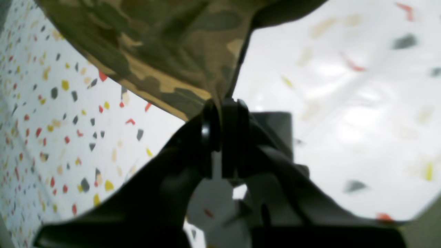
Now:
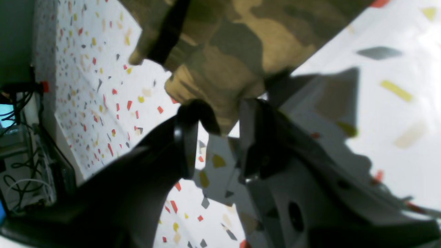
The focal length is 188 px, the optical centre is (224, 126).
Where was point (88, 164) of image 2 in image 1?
out of view
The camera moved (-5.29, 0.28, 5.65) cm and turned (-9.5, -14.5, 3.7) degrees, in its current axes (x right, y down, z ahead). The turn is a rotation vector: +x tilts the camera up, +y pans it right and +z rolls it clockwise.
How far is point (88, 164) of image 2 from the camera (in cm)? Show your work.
Same point in image 1: out of view, so can't triangulate
Depth ~ 36.0 cm
